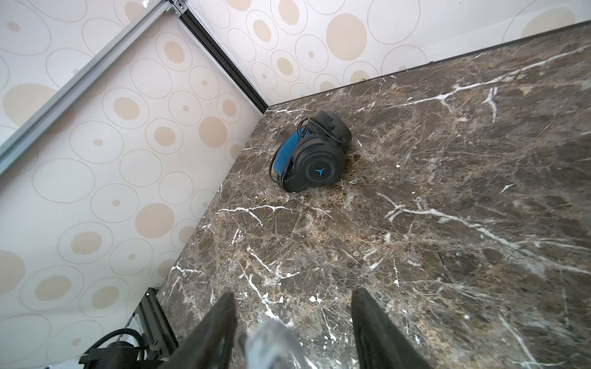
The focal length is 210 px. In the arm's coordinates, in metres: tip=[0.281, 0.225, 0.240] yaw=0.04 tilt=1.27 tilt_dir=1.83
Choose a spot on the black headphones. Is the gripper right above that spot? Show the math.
Black headphones: pixel (308, 158)
Going straight down, the gripper lands at: (409, 346)
Error right in the picture ~ -0.060 m
Error up in the picture ~ 0.252 m
Picture right, in the arm's axes = (cos(yaw), sin(yaw)) = (cos(0.04), sin(0.04)) = (0.999, 0.040)
Picture up, in the arm's axes = (-sin(yaw), cos(yaw)) = (-0.040, 0.999)
Move = error right * picture right + error up * picture up = -0.060 * (0.999, 0.040) + 0.252 * (-0.040, 0.999) = (-0.070, 0.249) m
Target = tip + move = (0.281, 0.225) + (-0.070, 0.249) = (0.211, 0.474) m
Distance to move = sqrt((-0.070)**2 + 0.249**2) = 0.259 m
Lined up (within 0.02 m)? 0.259 >= 0.02, so no
